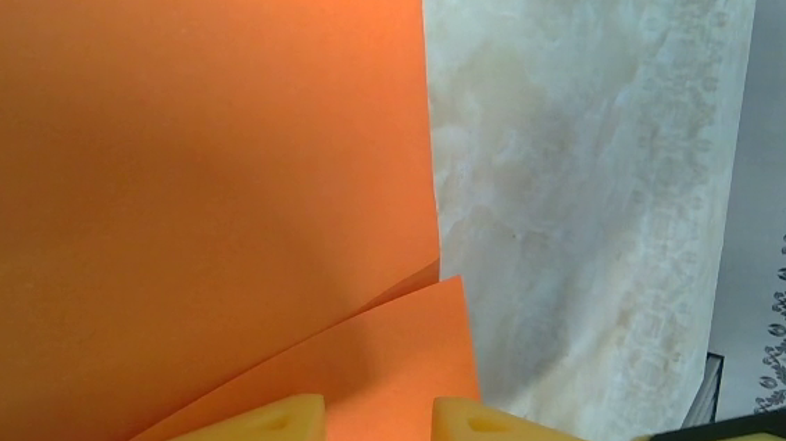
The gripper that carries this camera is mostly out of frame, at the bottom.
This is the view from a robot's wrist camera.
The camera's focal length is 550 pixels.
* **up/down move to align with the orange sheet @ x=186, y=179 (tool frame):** Up: 2 inches
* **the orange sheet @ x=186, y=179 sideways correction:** Left: 1 inch
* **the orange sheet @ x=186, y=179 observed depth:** 3 inches
